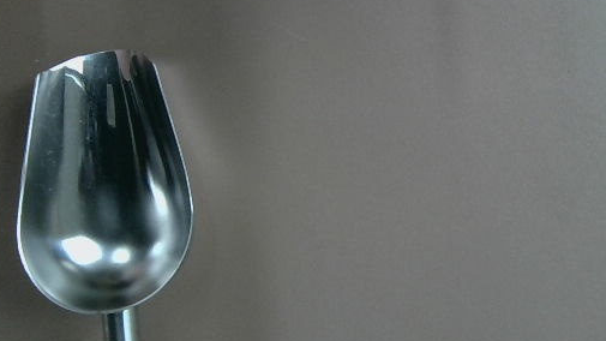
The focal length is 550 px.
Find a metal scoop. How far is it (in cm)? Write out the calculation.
Location: (105, 201)
Edges: (17, 227), (191, 227)
Apparent span = 191 − 17 = 174 px
True span ≈ 9.3 cm
Depth = focal length × true span / apparent span = 550 × 9.3 / 174 = 29.4 cm
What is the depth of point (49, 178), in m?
0.310
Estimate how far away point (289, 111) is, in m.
0.337
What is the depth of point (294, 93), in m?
0.337
